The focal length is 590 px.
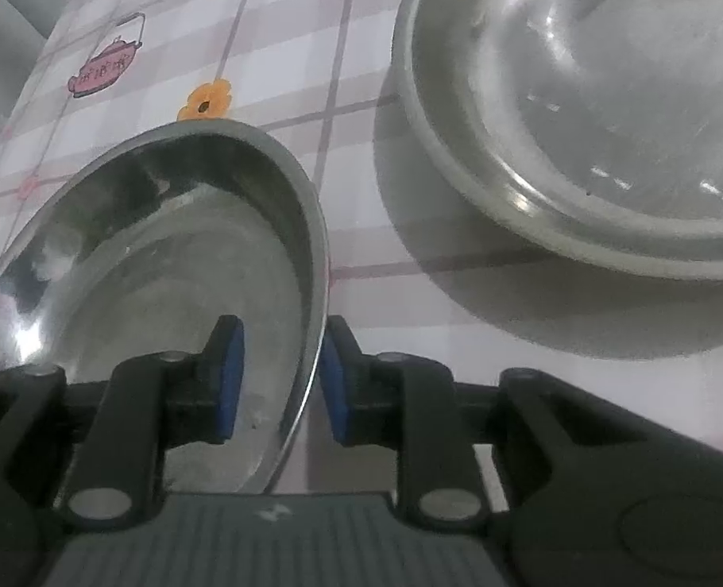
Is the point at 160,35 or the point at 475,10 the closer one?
the point at 475,10

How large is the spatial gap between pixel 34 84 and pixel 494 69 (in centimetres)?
39.7

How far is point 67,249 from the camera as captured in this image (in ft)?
0.734

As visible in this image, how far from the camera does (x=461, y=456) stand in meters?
0.074

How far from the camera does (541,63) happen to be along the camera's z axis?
20.3 cm

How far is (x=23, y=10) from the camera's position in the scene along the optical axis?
117.4 cm

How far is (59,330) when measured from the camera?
0.721 ft

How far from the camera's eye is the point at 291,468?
0.568 ft

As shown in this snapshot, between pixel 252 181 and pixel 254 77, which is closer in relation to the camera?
pixel 252 181

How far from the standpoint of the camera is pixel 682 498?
0.059 meters

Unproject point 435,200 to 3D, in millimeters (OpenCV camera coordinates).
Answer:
(26, -32, 204)

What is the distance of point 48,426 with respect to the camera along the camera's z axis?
0.253ft

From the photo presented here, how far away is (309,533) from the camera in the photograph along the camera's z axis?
57 millimetres

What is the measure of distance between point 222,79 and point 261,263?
150 millimetres

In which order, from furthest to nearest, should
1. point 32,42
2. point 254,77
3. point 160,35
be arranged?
point 32,42
point 160,35
point 254,77

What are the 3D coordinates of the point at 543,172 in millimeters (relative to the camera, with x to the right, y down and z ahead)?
(60, -38, 186)

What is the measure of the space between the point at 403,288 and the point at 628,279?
0.241 ft

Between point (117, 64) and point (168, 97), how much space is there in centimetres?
8.7

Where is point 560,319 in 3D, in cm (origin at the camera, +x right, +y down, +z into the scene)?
(5.9, 0.9, 17.0)

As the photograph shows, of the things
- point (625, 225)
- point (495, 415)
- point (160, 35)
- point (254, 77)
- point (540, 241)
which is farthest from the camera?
point (160, 35)

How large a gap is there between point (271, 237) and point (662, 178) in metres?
0.128

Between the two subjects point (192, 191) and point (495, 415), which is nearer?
point (495, 415)
